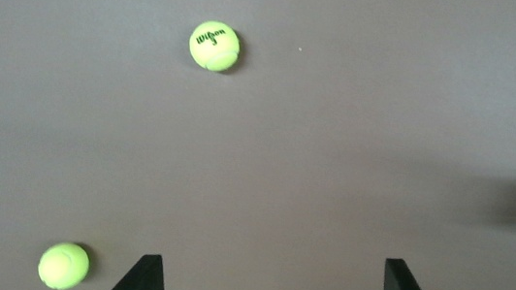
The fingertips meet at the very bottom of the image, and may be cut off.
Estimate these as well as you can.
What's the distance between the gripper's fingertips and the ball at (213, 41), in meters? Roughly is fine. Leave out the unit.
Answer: 0.41
